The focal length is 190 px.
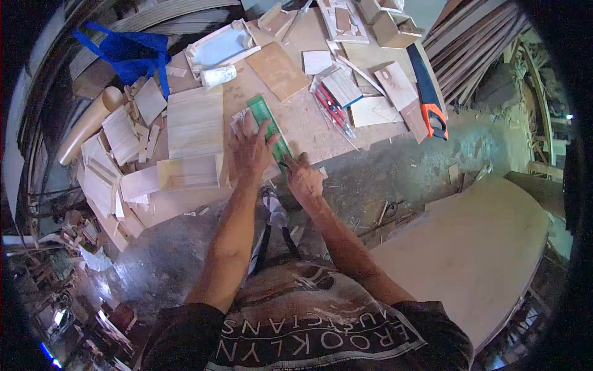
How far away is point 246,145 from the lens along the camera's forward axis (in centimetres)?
47.2

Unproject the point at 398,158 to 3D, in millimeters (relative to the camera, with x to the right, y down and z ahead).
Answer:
(903, -235, 1372)

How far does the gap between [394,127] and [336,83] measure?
0.801 ft

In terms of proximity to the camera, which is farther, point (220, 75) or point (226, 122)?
point (226, 122)

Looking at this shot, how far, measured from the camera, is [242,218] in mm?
361

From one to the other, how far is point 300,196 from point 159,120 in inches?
19.73

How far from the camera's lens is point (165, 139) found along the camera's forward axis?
0.489 m

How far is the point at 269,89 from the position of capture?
0.487m

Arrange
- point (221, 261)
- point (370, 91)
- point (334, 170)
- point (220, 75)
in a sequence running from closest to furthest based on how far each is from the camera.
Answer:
point (221, 261)
point (220, 75)
point (370, 91)
point (334, 170)

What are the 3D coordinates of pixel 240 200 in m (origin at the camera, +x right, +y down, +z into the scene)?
(-0.103, 0.027, 0.387)

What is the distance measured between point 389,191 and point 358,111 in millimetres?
1134

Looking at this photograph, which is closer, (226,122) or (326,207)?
(326,207)

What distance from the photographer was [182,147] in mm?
495

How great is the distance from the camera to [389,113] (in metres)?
0.514

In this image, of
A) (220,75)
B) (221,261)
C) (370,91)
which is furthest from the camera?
(370,91)

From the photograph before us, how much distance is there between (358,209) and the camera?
140.7 centimetres

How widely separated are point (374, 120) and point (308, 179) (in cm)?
29.1

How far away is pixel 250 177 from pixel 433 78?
774 mm

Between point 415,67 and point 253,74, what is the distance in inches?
23.13

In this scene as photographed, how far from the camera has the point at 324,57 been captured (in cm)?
47.0

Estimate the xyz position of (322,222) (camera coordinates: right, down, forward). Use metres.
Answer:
(0.076, 0.082, 0.433)

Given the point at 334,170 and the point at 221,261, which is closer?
the point at 221,261

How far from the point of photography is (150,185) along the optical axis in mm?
491
